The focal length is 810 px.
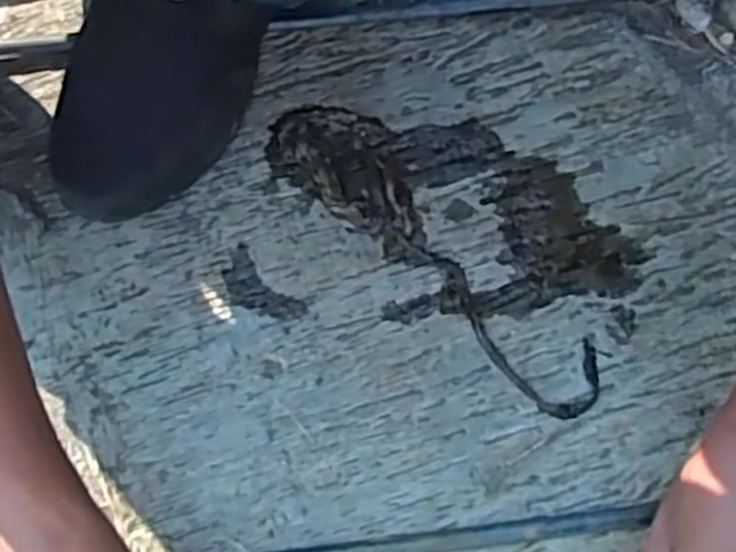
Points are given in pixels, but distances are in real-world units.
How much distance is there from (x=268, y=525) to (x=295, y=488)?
25 millimetres

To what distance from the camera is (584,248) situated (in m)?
0.499

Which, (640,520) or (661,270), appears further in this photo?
(661,270)

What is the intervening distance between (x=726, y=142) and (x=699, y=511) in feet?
0.844

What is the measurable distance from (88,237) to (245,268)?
10.1 centimetres

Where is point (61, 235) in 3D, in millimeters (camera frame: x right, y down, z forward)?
(-191, -25, 500)

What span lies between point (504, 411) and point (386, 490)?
81mm

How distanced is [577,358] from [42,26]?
0.409m

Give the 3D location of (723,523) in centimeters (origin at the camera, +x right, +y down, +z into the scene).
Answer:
(15.6, 10.9, 36.8)

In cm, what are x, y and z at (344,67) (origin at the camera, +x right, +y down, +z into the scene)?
(-1.6, -13.7, 53.5)

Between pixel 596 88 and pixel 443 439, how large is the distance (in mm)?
250

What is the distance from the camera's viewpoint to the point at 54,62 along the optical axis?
53.2 centimetres

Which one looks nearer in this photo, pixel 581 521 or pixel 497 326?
pixel 581 521

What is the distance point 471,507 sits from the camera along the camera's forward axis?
452mm

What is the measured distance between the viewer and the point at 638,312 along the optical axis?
491 millimetres

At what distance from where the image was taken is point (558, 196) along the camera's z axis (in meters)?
0.510

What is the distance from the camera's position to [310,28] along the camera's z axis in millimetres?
532

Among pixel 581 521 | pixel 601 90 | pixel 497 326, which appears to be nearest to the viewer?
pixel 581 521

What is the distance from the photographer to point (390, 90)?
20.83 inches

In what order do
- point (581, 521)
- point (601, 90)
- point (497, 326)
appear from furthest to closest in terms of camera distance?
point (601, 90), point (497, 326), point (581, 521)

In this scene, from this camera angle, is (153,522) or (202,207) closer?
(153,522)

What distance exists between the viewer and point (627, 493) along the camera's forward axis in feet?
1.500

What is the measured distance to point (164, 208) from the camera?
501 mm
